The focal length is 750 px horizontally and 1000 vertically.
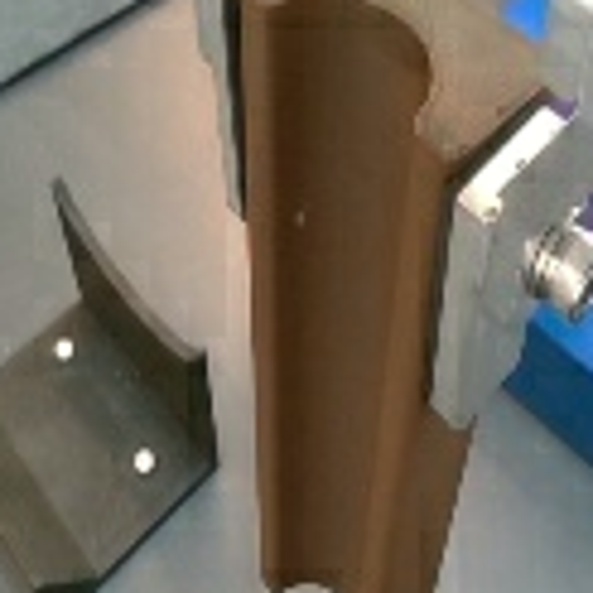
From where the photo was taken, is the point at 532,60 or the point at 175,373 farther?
the point at 175,373

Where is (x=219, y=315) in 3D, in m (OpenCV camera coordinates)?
(-0.046, 0.009, 0.453)

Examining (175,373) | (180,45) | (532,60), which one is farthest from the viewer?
(180,45)

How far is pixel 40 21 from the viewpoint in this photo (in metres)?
0.567

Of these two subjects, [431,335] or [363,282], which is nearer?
[431,335]

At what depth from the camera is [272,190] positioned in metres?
0.150

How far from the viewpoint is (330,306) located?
167 millimetres

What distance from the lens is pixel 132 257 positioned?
47.6 cm

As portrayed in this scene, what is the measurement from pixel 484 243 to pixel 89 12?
0.534 meters

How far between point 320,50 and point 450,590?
0.907ft

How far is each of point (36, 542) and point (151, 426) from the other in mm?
78

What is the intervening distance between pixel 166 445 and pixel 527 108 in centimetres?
31.5

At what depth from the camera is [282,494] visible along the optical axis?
0.198 metres

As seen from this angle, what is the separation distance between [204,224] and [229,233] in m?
0.017

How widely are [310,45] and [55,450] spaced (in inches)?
12.05

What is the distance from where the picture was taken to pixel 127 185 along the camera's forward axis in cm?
50.8

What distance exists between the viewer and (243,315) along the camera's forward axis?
1.487 feet

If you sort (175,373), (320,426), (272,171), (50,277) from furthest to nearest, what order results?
(50,277)
(175,373)
(320,426)
(272,171)

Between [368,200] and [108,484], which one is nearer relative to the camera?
[368,200]

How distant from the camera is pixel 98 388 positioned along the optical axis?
0.418m

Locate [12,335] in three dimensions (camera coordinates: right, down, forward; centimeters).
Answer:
(-16.6, 1.8, 44.7)

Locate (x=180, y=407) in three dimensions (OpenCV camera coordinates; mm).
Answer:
(-59, 43, 386)

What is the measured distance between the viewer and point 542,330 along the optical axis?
38.3cm
